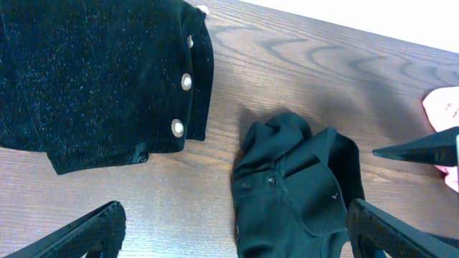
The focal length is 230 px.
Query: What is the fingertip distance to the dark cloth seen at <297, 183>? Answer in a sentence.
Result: Measured at the fingertips, my distance to the dark cloth seen at <297, 183> is 21.6 centimeters.
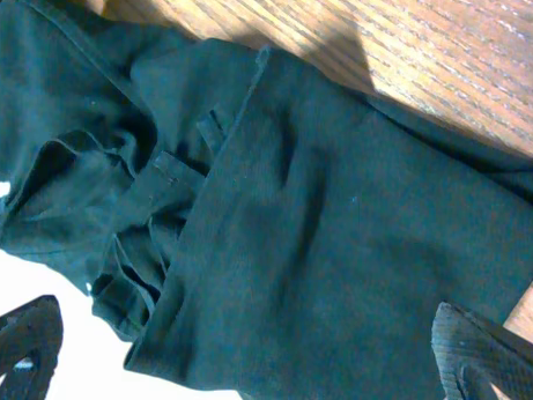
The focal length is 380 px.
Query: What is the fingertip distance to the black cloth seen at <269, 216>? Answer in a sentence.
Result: Measured at the fingertips, my distance to the black cloth is 11.1 centimeters.
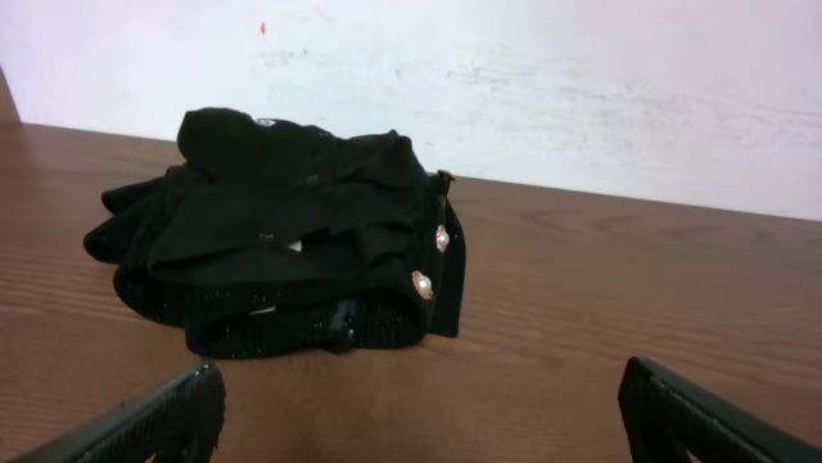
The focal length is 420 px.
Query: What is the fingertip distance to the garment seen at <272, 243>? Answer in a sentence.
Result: Measured at the fingertips, my distance to the garment is 23.0 centimeters.
